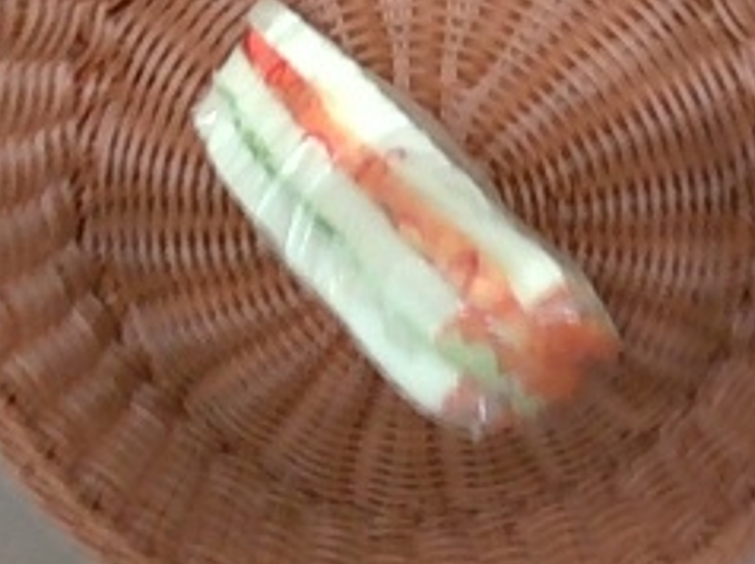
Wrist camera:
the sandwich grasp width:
50 mm
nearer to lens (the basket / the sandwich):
the sandwich
